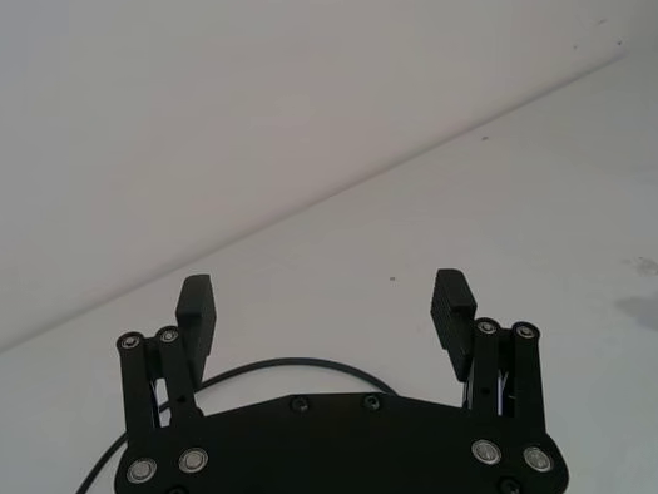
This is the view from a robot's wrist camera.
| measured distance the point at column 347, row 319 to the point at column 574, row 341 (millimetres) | 161 |
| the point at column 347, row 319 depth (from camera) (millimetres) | 394 |
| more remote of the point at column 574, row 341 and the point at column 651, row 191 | point at column 651, row 191 |
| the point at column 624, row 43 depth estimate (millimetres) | 746 |
